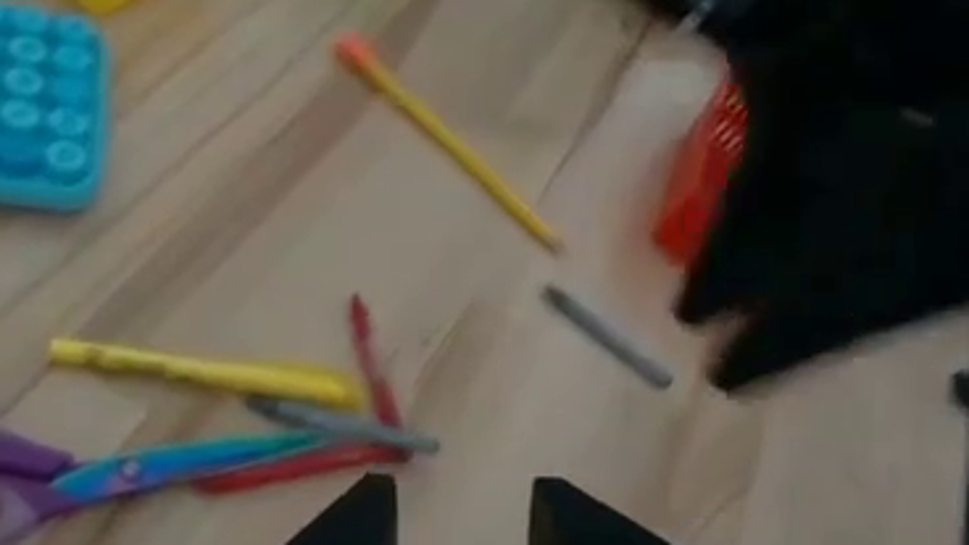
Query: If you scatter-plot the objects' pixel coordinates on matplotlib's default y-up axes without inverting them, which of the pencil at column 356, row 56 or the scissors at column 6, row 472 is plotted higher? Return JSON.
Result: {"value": "the scissors"}
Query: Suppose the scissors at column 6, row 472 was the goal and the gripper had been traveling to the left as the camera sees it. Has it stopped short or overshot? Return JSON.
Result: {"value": "stopped short"}
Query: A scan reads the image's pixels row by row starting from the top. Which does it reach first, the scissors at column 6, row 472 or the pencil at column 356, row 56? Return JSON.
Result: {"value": "the pencil"}
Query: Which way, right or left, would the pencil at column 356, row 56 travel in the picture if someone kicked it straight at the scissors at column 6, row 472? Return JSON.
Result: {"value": "left"}
